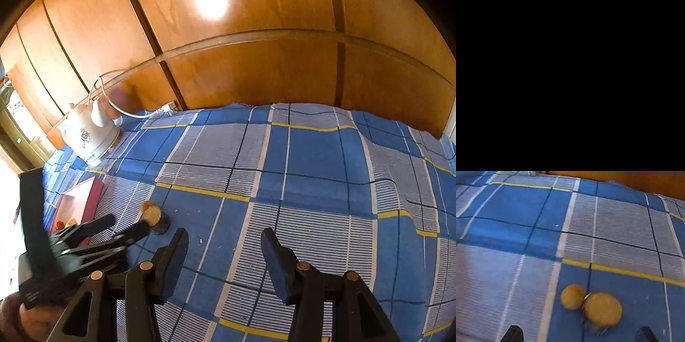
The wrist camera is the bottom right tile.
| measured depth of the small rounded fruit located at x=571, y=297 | 16.8 centimetres |
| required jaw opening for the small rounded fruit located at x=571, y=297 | 2.2 centimetres |
